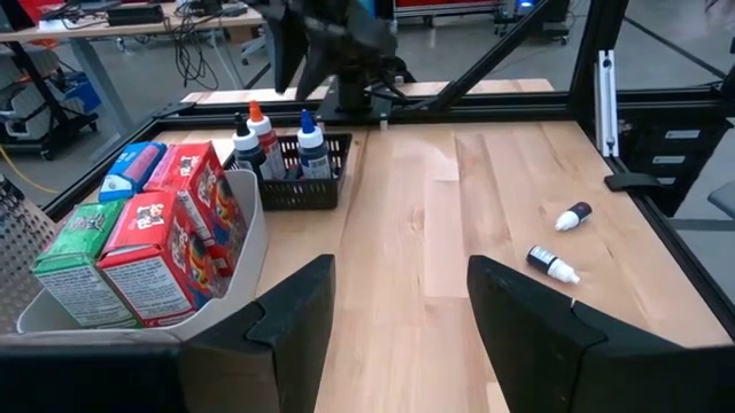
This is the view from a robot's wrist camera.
(1) What's the depth to the point at (564, 223) in centimetres?
Solution: 39.8 centimetres.
(2) what is distance of the point at (571, 255) to the camera
(in centimetres)
Solution: 37.6 centimetres.
(3) Report the depth value at the point at (129, 223). (in centimetres)
Solution: 26.1 centimetres.
(4) Is the point at (250, 134) further back in the scene than the point at (75, 52)? (Y/N)
Solution: N.
(5) Which is nearer to us in this shot, the point at (55, 67) or the point at (512, 337)?
Solution: The point at (512, 337).
